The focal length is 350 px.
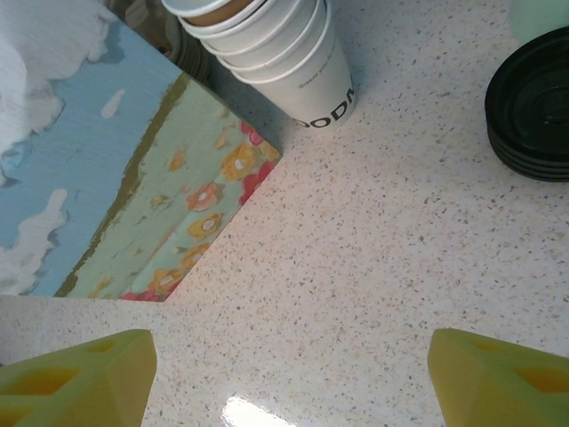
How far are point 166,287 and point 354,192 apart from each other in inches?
8.70

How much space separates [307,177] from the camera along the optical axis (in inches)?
13.46

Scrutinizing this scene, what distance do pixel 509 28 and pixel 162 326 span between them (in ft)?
1.424

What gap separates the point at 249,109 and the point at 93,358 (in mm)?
359

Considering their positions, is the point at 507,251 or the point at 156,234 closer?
the point at 507,251

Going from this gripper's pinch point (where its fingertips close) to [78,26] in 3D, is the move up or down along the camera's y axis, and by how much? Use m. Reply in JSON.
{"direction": "up", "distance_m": 0.135}

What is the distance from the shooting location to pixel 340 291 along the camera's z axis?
0.980ft

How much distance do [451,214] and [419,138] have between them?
0.073 meters

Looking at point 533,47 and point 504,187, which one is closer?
point 533,47

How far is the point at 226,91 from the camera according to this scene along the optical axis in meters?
0.421

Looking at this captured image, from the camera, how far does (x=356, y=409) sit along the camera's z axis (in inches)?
10.63

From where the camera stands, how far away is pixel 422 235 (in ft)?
0.917

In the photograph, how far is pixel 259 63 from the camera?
0.231 meters

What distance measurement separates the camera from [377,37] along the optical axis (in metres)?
0.344

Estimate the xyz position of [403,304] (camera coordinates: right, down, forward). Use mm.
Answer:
(92, 69, 273)

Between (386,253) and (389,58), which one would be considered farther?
(389,58)

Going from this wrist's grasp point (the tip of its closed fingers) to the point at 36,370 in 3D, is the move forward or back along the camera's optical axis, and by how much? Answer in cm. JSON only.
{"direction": "back", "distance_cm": 2.3}

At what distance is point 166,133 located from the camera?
0.837ft

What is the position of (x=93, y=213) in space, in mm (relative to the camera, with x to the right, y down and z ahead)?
(-140, -2, 253)

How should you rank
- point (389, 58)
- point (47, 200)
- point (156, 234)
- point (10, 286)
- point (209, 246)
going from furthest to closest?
point (209, 246) > point (389, 58) > point (156, 234) > point (10, 286) > point (47, 200)

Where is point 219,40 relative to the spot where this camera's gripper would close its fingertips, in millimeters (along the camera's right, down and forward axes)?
(-42, -143, 119)

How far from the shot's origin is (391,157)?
308mm

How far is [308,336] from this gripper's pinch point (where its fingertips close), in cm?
22.0

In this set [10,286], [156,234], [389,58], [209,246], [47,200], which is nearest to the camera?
[47,200]

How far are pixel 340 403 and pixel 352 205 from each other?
0.541 ft

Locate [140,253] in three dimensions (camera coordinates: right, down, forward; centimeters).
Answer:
(-13.2, 3.3, 31.4)

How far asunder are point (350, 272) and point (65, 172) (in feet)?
0.739
